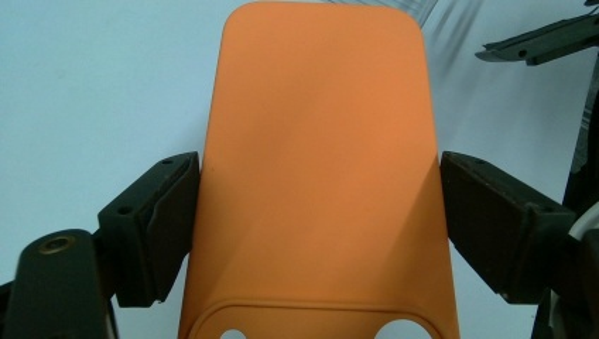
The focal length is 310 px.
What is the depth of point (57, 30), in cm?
23.7
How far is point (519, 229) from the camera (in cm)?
6.5
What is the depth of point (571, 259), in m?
0.061
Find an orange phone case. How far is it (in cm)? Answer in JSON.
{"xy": [318, 257], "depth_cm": 8.0}
